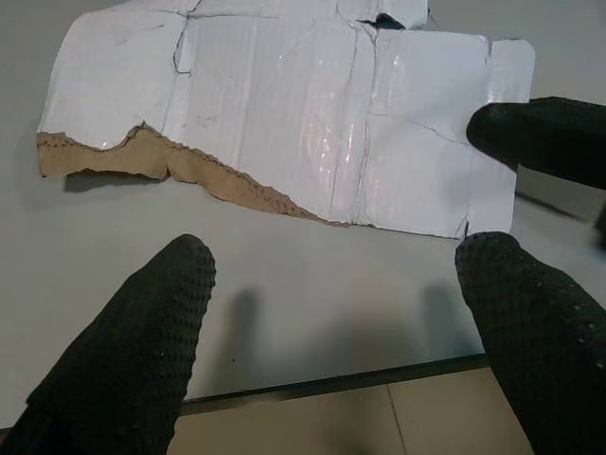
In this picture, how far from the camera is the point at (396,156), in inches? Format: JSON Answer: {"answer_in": 7.2}
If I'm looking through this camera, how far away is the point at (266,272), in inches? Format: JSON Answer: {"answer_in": 7.0}
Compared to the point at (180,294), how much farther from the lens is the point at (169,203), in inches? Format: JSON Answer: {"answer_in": 4.9}
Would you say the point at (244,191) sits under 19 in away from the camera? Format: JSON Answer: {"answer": true}
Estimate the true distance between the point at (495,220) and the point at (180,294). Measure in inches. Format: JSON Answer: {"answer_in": 6.0}
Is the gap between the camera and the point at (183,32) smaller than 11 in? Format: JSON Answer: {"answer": true}
